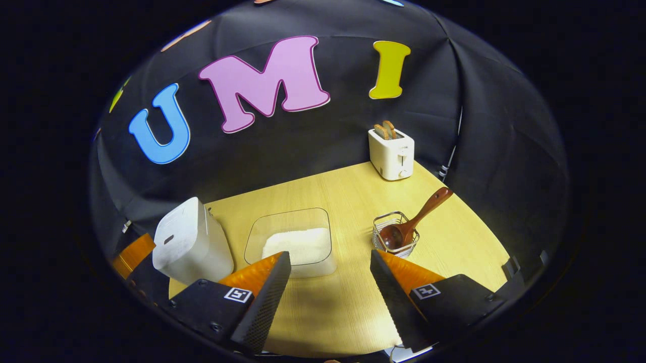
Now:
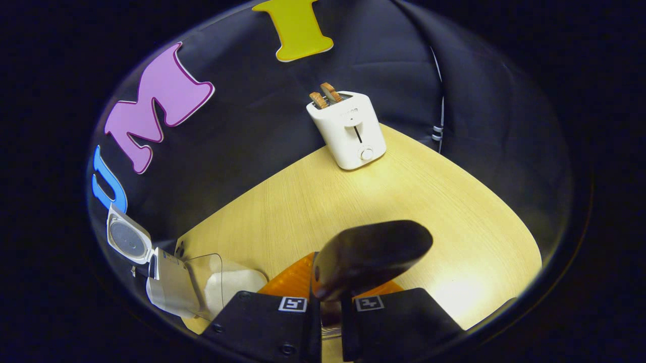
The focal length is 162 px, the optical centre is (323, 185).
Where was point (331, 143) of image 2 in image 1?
[385, 162]
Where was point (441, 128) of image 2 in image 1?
[447, 168]
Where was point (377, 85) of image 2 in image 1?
[413, 129]
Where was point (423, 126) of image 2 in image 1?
[435, 164]
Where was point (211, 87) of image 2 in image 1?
[328, 98]
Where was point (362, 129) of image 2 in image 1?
[405, 158]
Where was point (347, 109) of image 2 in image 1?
[402, 145]
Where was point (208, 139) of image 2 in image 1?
[301, 131]
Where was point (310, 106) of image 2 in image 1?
[372, 132]
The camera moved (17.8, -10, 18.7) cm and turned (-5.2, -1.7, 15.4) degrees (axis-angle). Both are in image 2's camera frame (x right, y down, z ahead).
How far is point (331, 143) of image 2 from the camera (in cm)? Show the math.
In image 1: (385, 162)
Lens distortion: too large to triangulate
Depth by eye ≈ 33.3 cm
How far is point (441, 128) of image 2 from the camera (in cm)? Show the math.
In image 1: (447, 168)
Lens distortion: too large to triangulate
Depth by eye ≈ 45.4 cm
